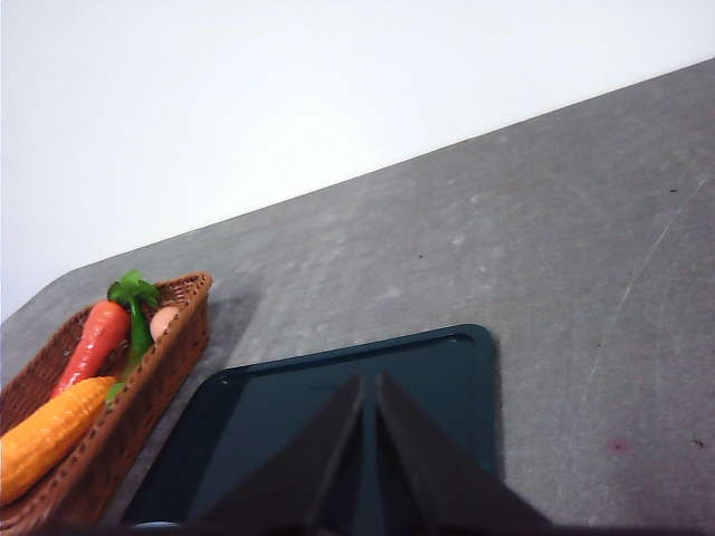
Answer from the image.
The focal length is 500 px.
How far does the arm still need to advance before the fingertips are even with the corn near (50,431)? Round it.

25 centimeters

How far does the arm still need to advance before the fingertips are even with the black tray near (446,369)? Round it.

20 centimeters

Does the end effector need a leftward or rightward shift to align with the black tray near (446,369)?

right

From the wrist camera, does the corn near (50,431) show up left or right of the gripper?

left

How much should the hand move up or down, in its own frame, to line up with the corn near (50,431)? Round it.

down 21 centimeters

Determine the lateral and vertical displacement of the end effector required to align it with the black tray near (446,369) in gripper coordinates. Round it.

right 6 centimeters, then down 12 centimeters

